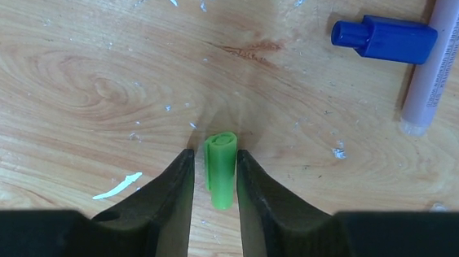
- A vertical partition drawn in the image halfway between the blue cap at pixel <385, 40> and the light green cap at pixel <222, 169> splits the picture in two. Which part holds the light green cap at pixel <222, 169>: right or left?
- Left.
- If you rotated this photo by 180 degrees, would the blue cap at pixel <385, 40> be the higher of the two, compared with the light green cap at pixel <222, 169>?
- No.
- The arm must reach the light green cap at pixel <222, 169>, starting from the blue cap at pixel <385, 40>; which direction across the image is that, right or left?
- Left.
